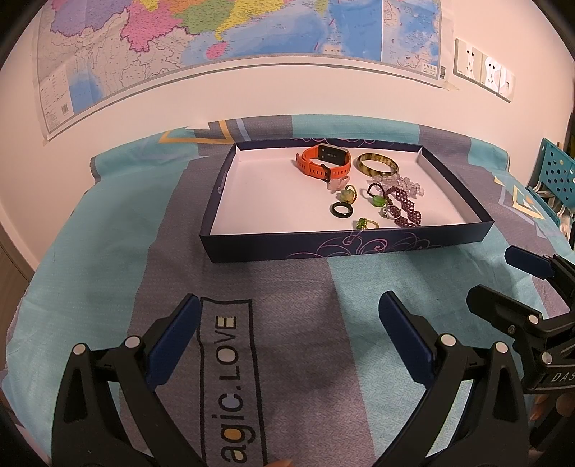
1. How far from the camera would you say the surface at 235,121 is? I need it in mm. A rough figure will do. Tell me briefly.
The depth of the surface at 235,121 is 335 millimeters.
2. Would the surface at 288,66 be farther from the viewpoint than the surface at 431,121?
No.
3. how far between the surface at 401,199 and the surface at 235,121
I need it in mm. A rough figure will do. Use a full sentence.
Measured in 3D, the distance from the surface at 401,199 to the surface at 235,121 is 287 millimeters.
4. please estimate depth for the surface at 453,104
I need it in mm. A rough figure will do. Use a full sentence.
The surface at 453,104 has a depth from the camera of 318 millimeters.
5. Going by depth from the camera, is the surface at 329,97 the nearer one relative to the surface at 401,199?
No.
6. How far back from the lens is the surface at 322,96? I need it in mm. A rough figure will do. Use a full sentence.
The estimated depth of the surface at 322,96 from the camera is 327 millimeters.
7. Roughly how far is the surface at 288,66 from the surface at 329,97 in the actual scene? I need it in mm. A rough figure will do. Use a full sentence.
Taking depth into account, the surface at 288,66 and the surface at 329,97 are 90 millimeters apart.
